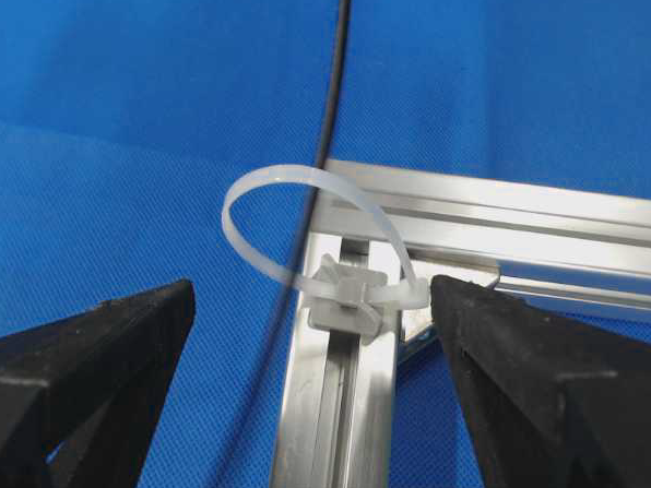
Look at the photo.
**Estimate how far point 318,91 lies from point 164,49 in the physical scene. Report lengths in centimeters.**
6.2cm

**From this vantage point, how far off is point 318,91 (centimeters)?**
26.6cm

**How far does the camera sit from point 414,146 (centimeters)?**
25.4cm

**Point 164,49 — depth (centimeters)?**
27.3cm

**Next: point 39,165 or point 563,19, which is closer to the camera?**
point 39,165

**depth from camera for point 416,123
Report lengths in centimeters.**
26.0cm

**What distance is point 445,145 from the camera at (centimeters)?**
25.5cm

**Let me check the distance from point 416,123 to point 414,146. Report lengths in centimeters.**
1.1cm

